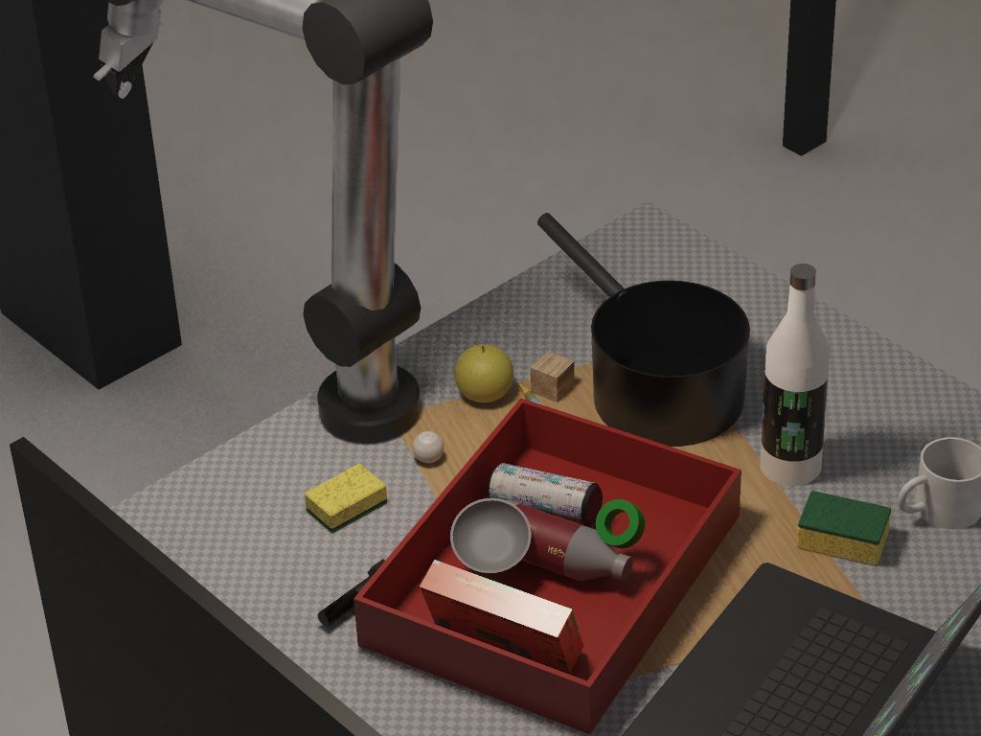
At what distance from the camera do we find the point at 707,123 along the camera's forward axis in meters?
5.199

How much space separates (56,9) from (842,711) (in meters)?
2.073

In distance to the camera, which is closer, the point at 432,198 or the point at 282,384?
the point at 282,384

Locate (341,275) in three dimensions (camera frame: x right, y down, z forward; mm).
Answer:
(-181, -112, 2881)

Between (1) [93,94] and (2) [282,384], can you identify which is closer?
(1) [93,94]

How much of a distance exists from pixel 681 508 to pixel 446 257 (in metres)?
2.011

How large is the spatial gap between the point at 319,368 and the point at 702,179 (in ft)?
3.247

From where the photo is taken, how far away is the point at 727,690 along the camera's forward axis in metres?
2.645

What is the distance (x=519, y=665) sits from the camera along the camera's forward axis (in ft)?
8.554

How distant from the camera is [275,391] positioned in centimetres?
451.8

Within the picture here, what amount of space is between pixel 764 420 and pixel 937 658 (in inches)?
20.99

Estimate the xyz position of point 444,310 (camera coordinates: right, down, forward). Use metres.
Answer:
(-0.092, -0.115, 4.702)

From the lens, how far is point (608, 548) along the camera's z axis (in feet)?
9.094

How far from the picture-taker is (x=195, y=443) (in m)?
4.406

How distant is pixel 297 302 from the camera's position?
4736 millimetres

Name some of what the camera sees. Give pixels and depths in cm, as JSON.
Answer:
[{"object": "pot", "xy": [663, 346], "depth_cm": 313.1}, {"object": "can", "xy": [547, 493], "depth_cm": 284.1}]

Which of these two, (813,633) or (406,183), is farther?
(406,183)

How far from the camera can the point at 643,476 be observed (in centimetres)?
291.9
